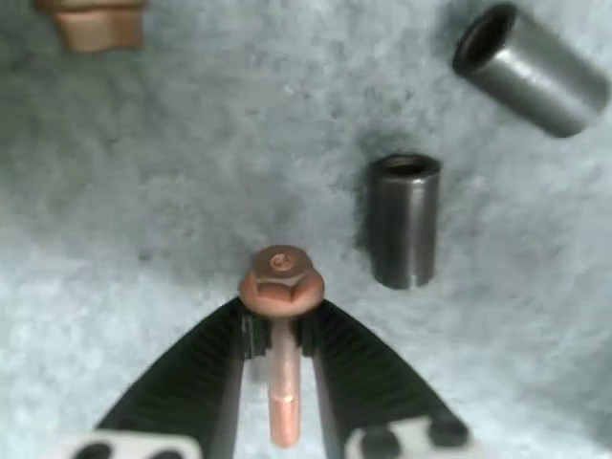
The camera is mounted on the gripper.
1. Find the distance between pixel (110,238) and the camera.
Approximately 117 millimetres.
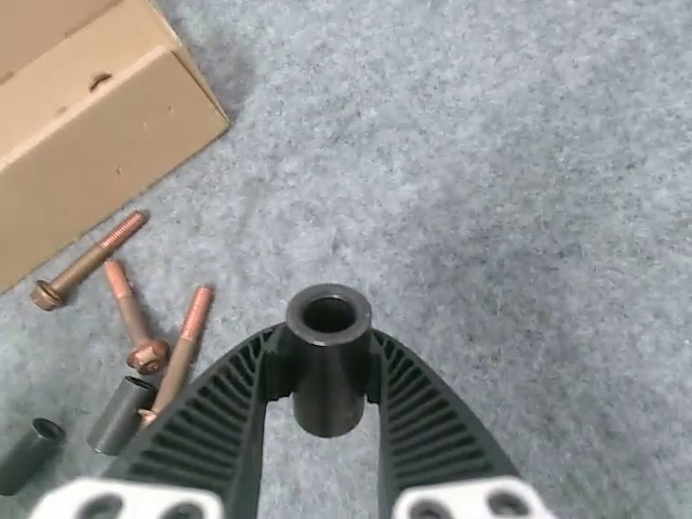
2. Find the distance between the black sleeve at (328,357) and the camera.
Approximately 110 millimetres.
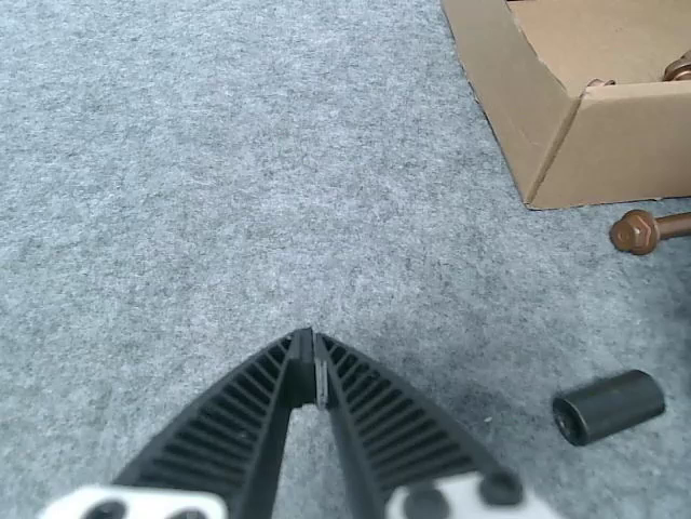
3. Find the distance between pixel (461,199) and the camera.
Approximately 245 millimetres.
